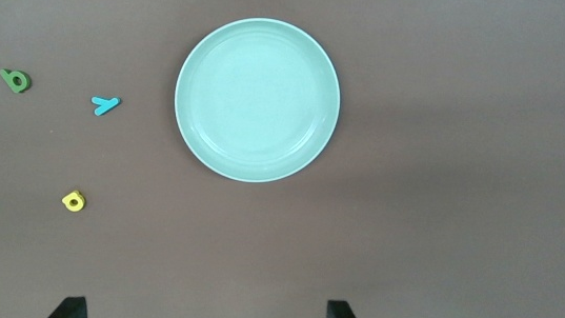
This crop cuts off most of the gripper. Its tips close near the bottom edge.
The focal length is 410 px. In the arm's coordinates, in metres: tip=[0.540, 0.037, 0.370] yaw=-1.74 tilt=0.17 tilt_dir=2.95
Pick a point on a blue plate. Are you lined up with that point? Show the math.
Blue plate: pixel (257, 101)
Spot straight below the gripper: (226, 126)
Offset right in the image: about 0.039 m
Offset up in the image: about 0.031 m
Image right, in the arm's axes = (cos(yaw), sin(yaw)) = (cos(-1.74), sin(-1.74)) = (-0.168, -0.986)
Image up, in the arm's axes = (-sin(yaw), cos(yaw)) = (0.986, -0.168)
Move = offset right * image right + offset up * image up = 0.039 * (-0.168, -0.986) + 0.031 * (0.986, -0.168) = (0.024, -0.044) m
Goal = tip + move = (0.540, 0.037) + (0.024, -0.044) = (0.564, -0.007) m
Distance to move = sqrt(0.024^2 + (-0.044)^2) = 0.050 m
Lined up (within 0.02 m)? 0.050 >= 0.02, so no
